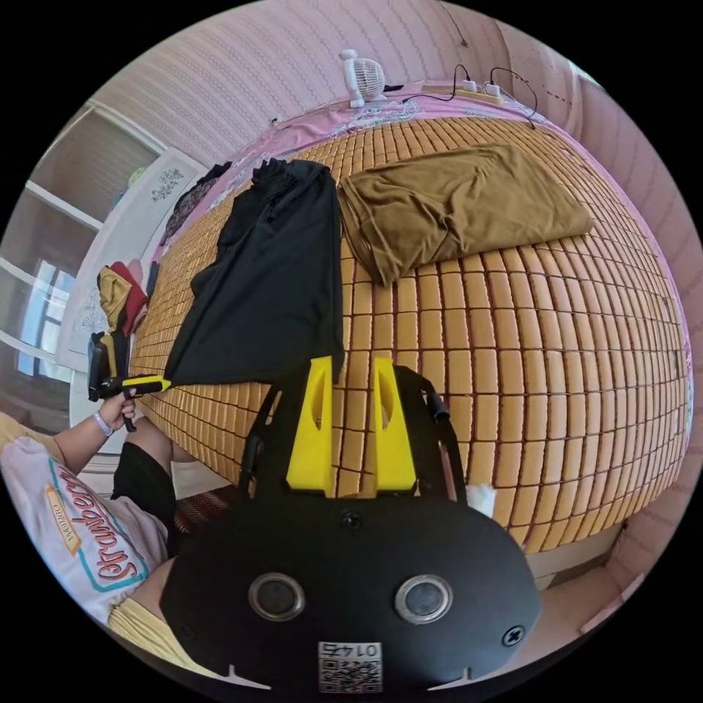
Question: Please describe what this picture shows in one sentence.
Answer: A fisheye view shows a black gripper with yellow fingers above a bed covered with a tan tiled mat, on which black and brown fabric items are laid out, while a person at the left holds another yellow-tipped device.

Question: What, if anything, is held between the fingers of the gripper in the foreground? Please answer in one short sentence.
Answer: Nothing is held between the fingers.

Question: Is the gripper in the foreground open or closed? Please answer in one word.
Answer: Open

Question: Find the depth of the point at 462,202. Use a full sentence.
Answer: Relative to the camera, the point at 462,202 sits at a depth of 19.3 cm.

